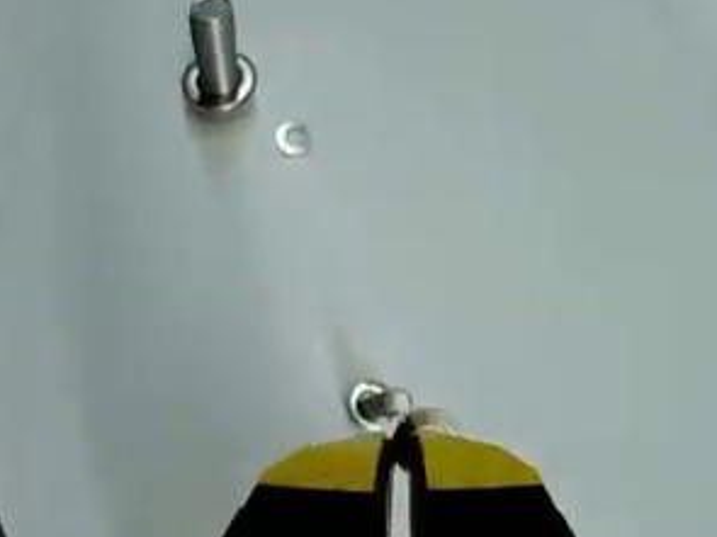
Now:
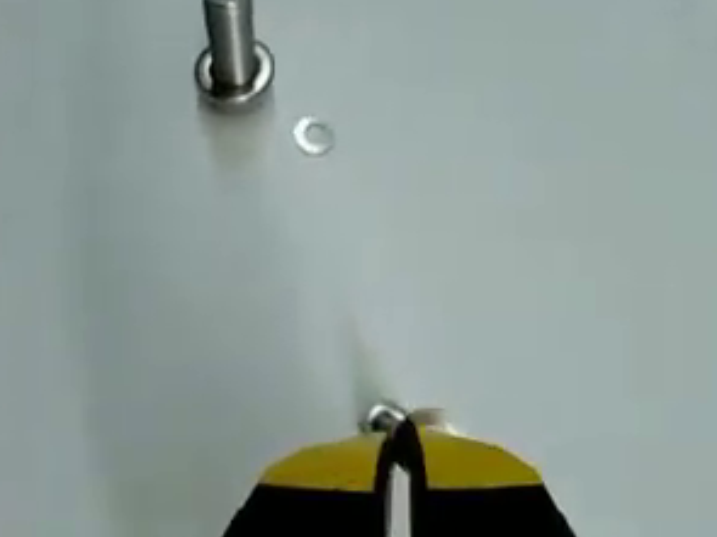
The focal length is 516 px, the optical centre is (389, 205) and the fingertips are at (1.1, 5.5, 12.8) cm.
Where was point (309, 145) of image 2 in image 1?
[290, 147]
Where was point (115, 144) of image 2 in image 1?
[109, 154]
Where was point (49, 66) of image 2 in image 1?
[44, 83]
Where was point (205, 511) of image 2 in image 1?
[207, 512]
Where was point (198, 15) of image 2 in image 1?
[184, 32]
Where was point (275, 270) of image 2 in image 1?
[263, 267]
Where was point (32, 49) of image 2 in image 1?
[28, 68]
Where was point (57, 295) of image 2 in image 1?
[59, 298]
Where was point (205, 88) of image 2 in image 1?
[192, 99]
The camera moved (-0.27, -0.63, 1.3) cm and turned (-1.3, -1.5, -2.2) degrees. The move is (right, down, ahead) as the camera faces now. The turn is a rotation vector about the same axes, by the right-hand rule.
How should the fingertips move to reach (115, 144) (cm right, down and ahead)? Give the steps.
Match in image 1: (109, 154)
Lens distortion: too large to triangulate
Estimated depth ≈ 20.8 cm
Right of the camera ≈ -12.4 cm
Down from the camera ≈ -2.8 cm
Offset = (right, down, depth) − fingertips = (-12.4, -2.8, 20.8) − (1.1, 5.5, 12.8) = (-13.5, -8.3, 8.0) cm
Is that point where the fingertips would close? no
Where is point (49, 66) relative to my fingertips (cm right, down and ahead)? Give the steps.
Match in image 1: (44, 83)
Lens distortion: too large to triangulate
Estimated depth ≈ 21.7 cm
Right of the camera ≈ -17.6 cm
Down from the camera ≈ -7.2 cm
Offset = (right, down, depth) − fingertips = (-17.6, -7.2, 21.7) − (1.1, 5.5, 12.8) = (-18.7, -12.7, 8.9) cm
Is that point where the fingertips would close? no
